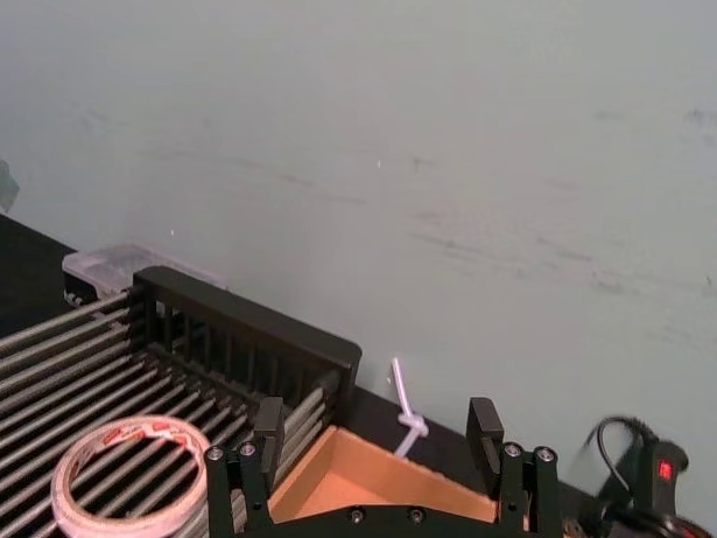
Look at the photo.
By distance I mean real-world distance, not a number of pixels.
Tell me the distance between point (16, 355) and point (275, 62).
0.301 m

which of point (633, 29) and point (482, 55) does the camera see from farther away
point (482, 55)

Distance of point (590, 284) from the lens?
0.328 m

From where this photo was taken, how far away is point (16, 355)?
0.311 m

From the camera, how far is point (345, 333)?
0.439 m

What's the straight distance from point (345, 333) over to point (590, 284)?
0.217 m

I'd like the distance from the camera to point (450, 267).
0.373 m

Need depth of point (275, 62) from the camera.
0.398 m

